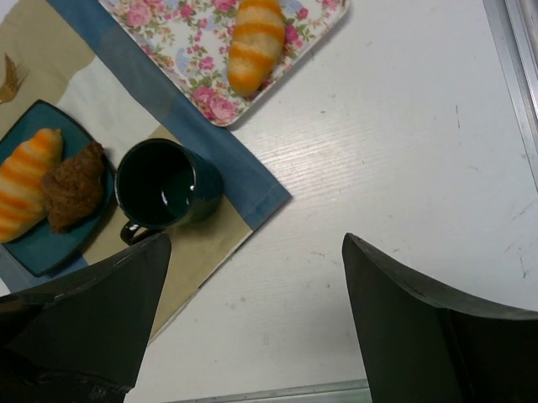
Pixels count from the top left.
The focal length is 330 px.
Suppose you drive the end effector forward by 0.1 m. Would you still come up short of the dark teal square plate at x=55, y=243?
Yes.

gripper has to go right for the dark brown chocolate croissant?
No.

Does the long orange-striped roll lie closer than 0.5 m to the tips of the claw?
Yes.

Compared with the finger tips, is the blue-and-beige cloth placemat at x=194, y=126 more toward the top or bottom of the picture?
Top.

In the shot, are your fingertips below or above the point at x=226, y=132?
Below.

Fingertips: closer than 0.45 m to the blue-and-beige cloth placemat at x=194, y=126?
Yes.

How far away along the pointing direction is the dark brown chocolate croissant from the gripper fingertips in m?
0.173 m.

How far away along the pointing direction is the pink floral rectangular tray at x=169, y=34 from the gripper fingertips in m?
0.352 m.

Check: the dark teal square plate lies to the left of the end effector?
Yes.

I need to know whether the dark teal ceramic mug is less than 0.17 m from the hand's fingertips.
No.

